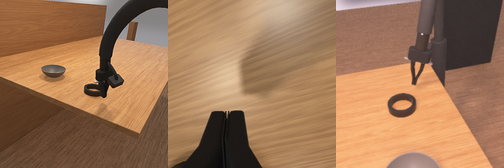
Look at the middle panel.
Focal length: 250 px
Guess how far pixel (x=188, y=124) is from the lens.
a) 55.8 in b) 28.1 in c) 7.1 in d) 14.2 in
Answer:
c) 7.1 in
I'd like the distance from the camera to pixel (x=333, y=0).
a) 5.0 in b) 10.2 in c) 20.5 in d) 2.5 in
Answer:
a) 5.0 in
what is distance of pixel (x=272, y=119) to the camera
a) 6.6 in b) 3.6 in c) 1.9 in
Answer:
a) 6.6 in
What's the distance between pixel (x=215, y=83) and pixel (x=188, y=124)?
a) 1.6 in b) 0.3 in c) 1.0 in d) 0.5 in
Answer:
a) 1.6 in
What distance is pixel (x=295, y=159) from the camera at?
a) 2.4 in b) 4.1 in c) 7.0 in d) 1.4 in
Answer:
c) 7.0 in
If I'm looking through this camera, how far away is pixel (x=233, y=32)?
a) 5.7 in b) 10.4 in
Answer:
a) 5.7 in
Going by depth from the camera, is pixel (x=215, y=83) the nearer one relative to pixel (x=296, y=8)?
a) Yes b) No
Answer:
b) No
What's the length of the vector from pixel (x=333, y=0) to pixel (x=272, y=119)?
a) 1.5 in b) 4.7 in c) 3.2 in d) 2.2 in
Answer:
c) 3.2 in
